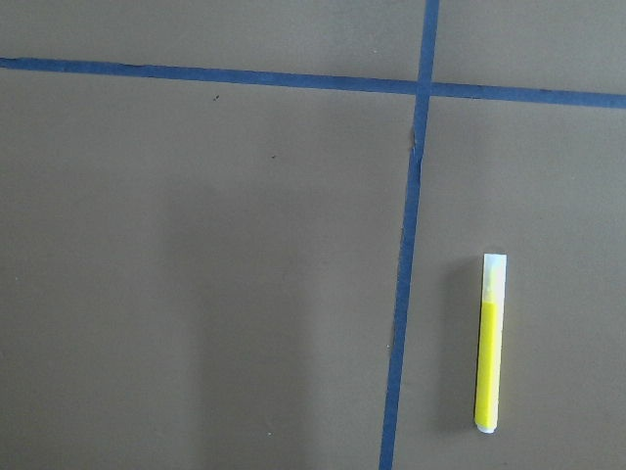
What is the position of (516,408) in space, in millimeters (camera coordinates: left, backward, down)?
(-154, -343, 133)

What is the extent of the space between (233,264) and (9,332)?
0.648 feet

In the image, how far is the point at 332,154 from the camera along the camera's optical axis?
0.349m

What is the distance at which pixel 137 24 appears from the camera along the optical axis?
0.358 metres

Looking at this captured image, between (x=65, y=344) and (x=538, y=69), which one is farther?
(x=65, y=344)

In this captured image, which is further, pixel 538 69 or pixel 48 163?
pixel 48 163

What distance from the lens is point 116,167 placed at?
1.189 feet

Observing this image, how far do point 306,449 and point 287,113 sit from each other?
0.867 ft

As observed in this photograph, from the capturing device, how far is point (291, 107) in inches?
13.79

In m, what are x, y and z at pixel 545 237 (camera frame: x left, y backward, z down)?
(-0.173, -0.338, 0.003)

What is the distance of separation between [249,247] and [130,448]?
0.631 ft

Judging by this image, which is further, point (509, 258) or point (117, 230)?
point (117, 230)

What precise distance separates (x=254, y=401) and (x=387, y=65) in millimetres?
281

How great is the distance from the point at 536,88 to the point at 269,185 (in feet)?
0.698

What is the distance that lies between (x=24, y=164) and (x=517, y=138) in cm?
39.0

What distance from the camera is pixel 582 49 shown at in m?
0.332

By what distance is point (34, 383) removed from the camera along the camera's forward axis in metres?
0.372

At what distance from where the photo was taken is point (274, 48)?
1.149 feet

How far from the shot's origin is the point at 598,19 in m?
0.331

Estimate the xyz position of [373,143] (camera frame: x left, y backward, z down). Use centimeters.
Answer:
(-4.5, -34.6, -6.9)

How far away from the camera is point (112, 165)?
363mm
